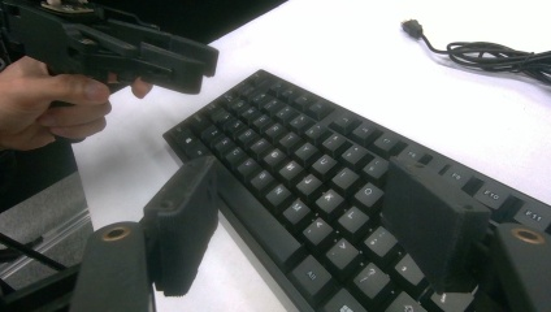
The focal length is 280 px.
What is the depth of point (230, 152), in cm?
22.7
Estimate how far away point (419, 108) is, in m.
0.239
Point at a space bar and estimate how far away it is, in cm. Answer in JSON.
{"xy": [282, 246], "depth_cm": 16.3}
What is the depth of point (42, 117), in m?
0.219
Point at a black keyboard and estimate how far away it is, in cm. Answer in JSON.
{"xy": [303, 152], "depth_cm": 20.6}
